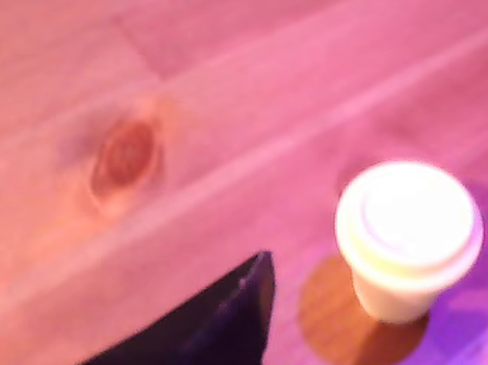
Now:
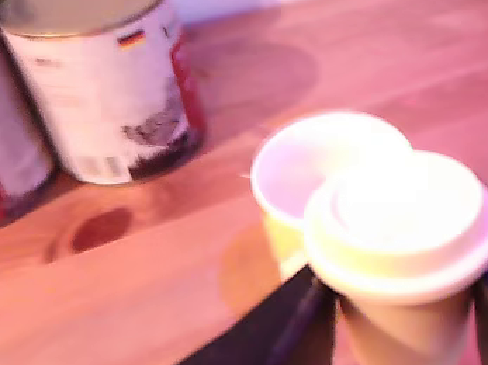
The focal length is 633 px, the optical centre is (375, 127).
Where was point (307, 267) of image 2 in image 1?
on the gripper
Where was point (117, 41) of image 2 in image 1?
out of view
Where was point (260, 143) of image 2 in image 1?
out of view
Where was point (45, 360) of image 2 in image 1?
out of view
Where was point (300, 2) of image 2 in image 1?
out of view
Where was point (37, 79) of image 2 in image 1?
out of view
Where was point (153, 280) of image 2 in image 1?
out of view
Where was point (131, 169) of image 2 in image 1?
out of view
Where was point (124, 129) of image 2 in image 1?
out of view
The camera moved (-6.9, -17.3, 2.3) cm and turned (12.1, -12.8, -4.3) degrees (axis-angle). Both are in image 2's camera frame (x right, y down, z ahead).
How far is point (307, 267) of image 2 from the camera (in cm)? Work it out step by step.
Same point in image 1: it moves with the camera, so can't triangulate
Estimated depth ≈ 11.8 cm
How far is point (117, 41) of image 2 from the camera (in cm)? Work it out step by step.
Same point in image 1: out of view, so can't triangulate
Estimated depth ≈ 35.2 cm
